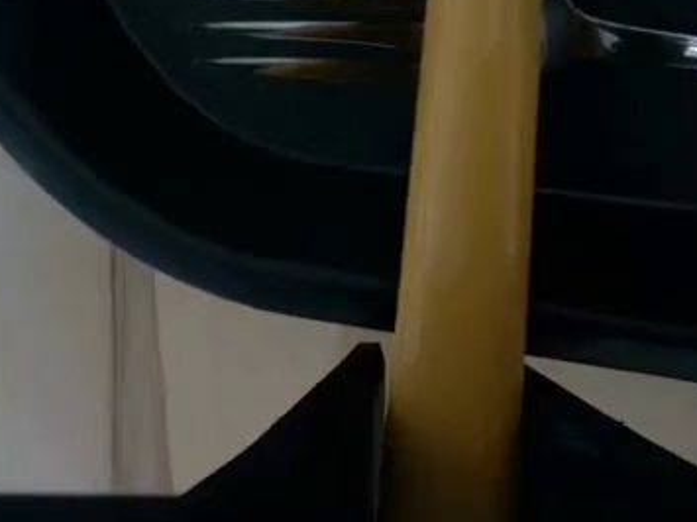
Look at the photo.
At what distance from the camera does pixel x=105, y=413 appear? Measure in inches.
6.7 in.
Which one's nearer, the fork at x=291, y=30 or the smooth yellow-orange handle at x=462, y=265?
The smooth yellow-orange handle.
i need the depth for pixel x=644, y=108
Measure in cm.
10.3 cm.
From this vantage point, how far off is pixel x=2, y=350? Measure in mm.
169 mm.
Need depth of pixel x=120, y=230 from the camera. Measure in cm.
11.1 cm.
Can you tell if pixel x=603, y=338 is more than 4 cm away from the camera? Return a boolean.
True
